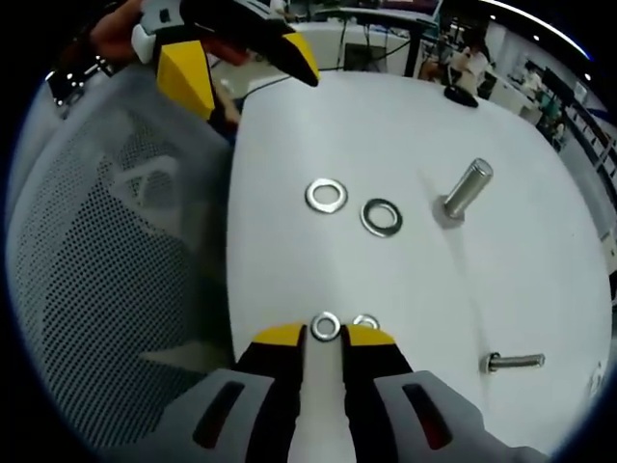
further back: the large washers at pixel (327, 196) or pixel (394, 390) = the large washers at pixel (327, 196)
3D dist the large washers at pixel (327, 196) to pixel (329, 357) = 0.125m
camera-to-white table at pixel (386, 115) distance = 0.240m
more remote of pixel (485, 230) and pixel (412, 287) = pixel (485, 230)
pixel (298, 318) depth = 0.126m
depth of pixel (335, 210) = 0.164m
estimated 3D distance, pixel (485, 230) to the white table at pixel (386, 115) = 0.199m
